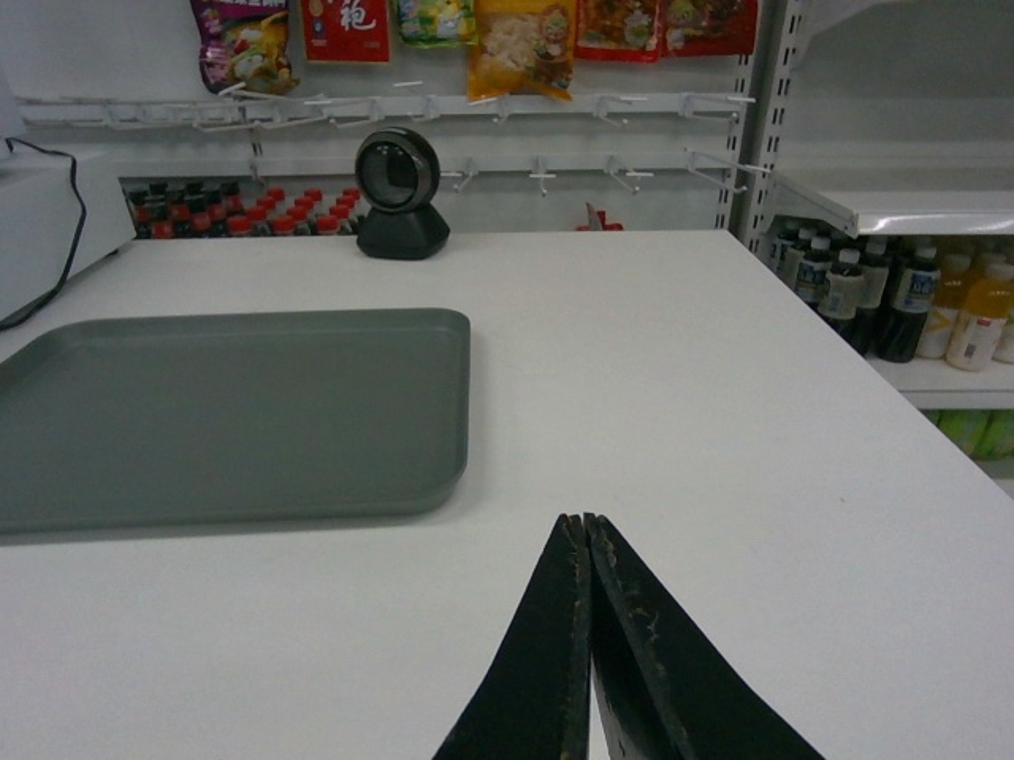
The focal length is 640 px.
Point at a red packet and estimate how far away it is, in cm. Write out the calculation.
Pixel: (343, 30)
Edge pixels: (304, 30), (387, 30)
Size in the image = 387 − 304 = 83 px
Real size ≈ 14.3 cm
Depth = focal length × real size ÷ size in the image = 640 × 14.3 ÷ 83 = 110.3 cm
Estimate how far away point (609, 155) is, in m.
1.219
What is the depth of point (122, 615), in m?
0.296
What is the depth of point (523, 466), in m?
0.392
